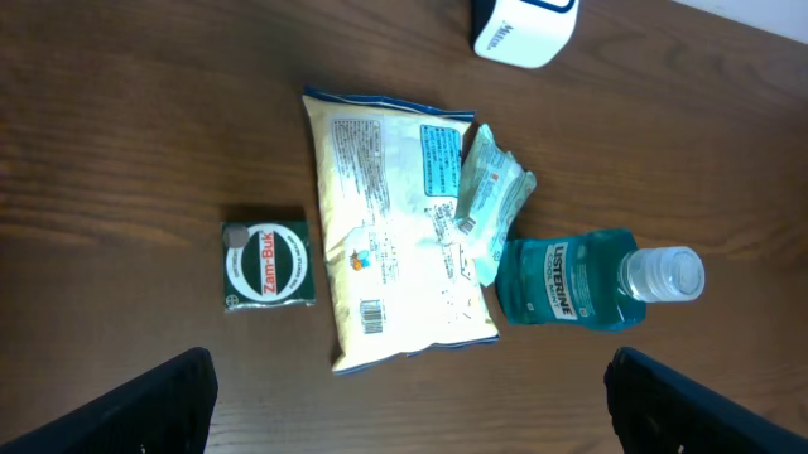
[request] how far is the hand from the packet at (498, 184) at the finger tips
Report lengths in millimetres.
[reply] Approx. 285 millimeters.
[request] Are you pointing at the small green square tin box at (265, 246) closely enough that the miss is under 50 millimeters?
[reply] No.
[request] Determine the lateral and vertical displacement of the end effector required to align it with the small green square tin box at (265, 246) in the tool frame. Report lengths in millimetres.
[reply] Left: 101 millimeters and down: 69 millimeters.
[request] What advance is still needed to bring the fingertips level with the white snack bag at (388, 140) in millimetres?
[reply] Approx. 222 millimeters.
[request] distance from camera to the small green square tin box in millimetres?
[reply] Approx. 292 millimeters.
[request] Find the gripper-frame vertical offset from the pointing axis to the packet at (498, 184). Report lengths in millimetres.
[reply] Down: 52 millimeters.
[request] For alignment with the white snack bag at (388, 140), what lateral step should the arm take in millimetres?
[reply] Left: 14 millimeters.
